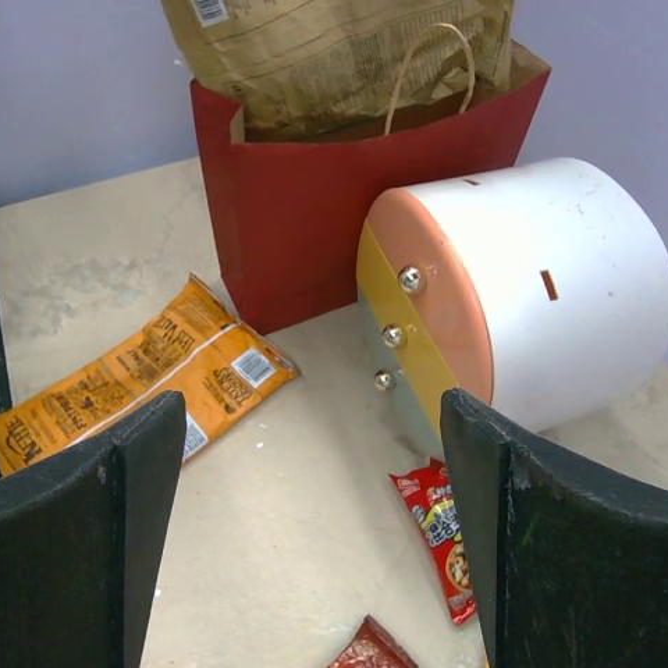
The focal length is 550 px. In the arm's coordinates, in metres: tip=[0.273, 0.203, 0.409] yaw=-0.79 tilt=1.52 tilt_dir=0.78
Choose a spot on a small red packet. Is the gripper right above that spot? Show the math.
Small red packet: at (423, 487)
Going straight down, the gripper lands at: (308, 630)
Offset right in the image ~ 0.106 m
Offset up in the image ~ 0.114 m
Image right, in the arm's axes = (cos(yaw), sin(yaw)) = (cos(-0.79), sin(-0.79)) = (0.704, -0.710)
Image up, in the arm's axes = (-sin(yaw), cos(yaw)) = (0.710, 0.704)
Move = offset right * image right + offset up * image up = 0.106 * (0.704, -0.710) + 0.114 * (0.710, 0.704) = (0.156, 0.005) m
New position = tip + move = (0.273, 0.203) + (0.156, 0.005) = (0.429, 0.208) m
Distance to move = sqrt(0.156**2 + 0.005**2) = 0.156 m
Lined up (within 0.02 m)? 0.156 >= 0.02, so no
